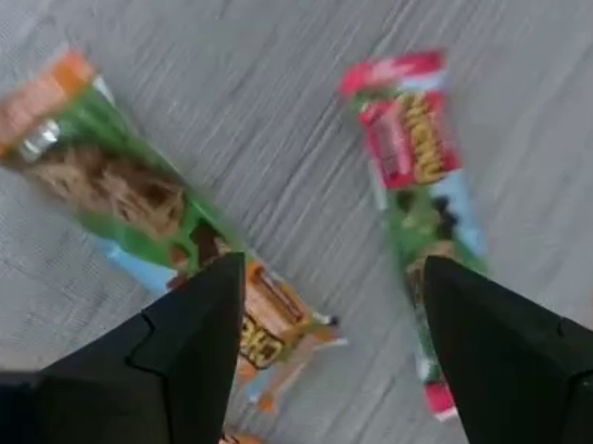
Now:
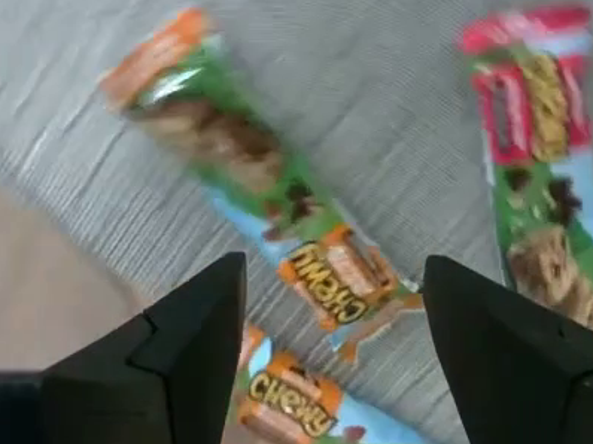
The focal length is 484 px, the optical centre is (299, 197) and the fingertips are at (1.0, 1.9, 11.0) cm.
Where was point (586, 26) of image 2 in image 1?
[443, 68]
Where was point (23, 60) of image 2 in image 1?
out of view
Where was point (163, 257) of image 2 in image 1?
[48, 324]
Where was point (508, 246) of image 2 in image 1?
[405, 266]
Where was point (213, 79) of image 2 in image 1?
[103, 123]
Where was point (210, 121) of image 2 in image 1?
[103, 167]
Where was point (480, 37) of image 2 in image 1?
[357, 81]
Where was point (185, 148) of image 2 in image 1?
[72, 197]
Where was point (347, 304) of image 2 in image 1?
[265, 346]
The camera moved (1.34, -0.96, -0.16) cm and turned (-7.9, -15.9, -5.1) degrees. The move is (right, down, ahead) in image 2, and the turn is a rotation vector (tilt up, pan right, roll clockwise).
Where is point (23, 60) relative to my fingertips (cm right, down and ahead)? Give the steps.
Same point in image 1: out of view, so can't triangulate
Depth by eye ≈ 18.0 cm
Right of the camera = (x − centre x) × depth ÷ focal length = (23 − 299) × 18.0 ÷ 484 = -10.3 cm
Down from the camera = (y − centre y) × depth ÷ focal length = (60 − 197) × 18.0 ÷ 484 = -5.1 cm
Offset = (right, down, depth) − fingertips = (-10.3, -5.1, 18.0) − (1.0, 1.9, 11.0) = (-11.3, -7.0, 7.0) cm
Between the fingers? no
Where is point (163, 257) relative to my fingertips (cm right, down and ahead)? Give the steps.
Same point in image 1: (48, 324)
Lens distortion: small
Corrected for the turn = (48, 324) rotated by (7.9, 15.9, 5.1) degrees = (198, 231)
Disparity in x = 198 − 163 = 35 px
Pixels from centre = 198 − 299 = -101 px
Depth = (focal length × move right − pixels from centre × move ahead) ÷ disparity = (484 × 1.34 − (-101) × (-0.16)) ÷ 35 = (648.56 − 16.16) ÷ 35 = 632.4 ÷ 35 = 18.1 cm
Right of the camera = (x − centre x) × depth ÷ focal length = (163 − 299) × 18.1 ÷ 484 = -5.1 cm
Down from the camera = (y − centre y) × depth ÷ focal length = (257 − 197) × 18.1 ÷ 484 = 2.2 cm
Offset = (right, down, depth) − fingertips = (-5.1, 2.2, 18.1) − (1.0, 1.9, 11.0) = (-6.1, 0.3, 7.1) cm
Between the fingers? no
